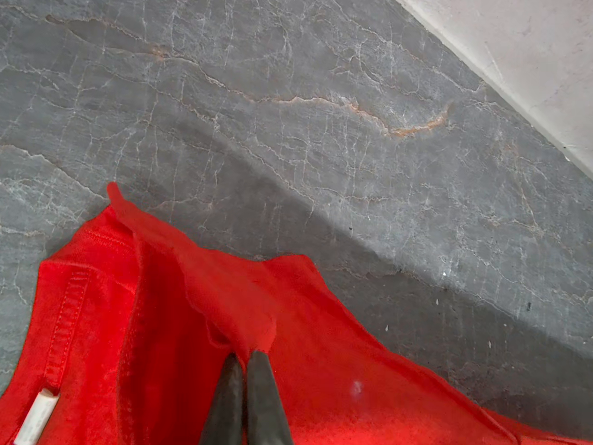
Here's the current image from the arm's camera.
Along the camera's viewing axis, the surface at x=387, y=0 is 29.6 cm out.
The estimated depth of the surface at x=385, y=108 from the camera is 28.6 cm.
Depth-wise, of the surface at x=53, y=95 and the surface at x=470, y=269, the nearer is the surface at x=53, y=95.
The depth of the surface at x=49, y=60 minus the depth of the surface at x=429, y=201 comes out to -13.8 cm.
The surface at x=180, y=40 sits 20.3 cm from the camera.
